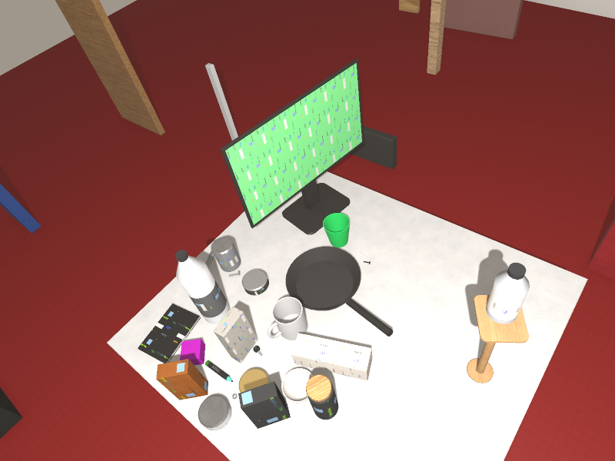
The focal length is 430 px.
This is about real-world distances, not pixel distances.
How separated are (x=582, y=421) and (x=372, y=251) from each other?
3.416ft

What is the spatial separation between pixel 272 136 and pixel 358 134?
413 millimetres

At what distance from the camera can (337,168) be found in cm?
269.7

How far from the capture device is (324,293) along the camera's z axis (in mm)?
1369

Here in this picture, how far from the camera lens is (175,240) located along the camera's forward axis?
2514 mm

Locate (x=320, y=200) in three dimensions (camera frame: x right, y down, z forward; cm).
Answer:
(5.1, -11.1, 162.1)

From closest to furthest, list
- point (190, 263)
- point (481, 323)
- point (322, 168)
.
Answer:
point (481, 323) → point (190, 263) → point (322, 168)

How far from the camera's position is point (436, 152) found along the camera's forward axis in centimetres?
265.2

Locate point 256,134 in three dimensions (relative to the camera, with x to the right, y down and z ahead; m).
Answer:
(-0.144, -0.270, 1.220)

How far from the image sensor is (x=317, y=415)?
1.110 meters

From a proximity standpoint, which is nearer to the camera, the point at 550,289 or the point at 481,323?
the point at 481,323

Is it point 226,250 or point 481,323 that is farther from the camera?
point 226,250

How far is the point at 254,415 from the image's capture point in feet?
3.494

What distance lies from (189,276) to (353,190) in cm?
73.7

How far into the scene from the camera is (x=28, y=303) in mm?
2384

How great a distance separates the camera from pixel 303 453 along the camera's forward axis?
3.554 feet

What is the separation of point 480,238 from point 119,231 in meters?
2.106

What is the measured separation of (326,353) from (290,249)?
44.2 cm

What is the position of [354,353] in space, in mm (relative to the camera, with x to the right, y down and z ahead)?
(127, 331, 1159)

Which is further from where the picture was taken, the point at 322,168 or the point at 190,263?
the point at 322,168

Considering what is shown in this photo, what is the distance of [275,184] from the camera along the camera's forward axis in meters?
1.383

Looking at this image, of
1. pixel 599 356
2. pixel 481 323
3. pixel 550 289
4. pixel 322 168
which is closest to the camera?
pixel 481 323

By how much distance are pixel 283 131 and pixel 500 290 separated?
2.477ft
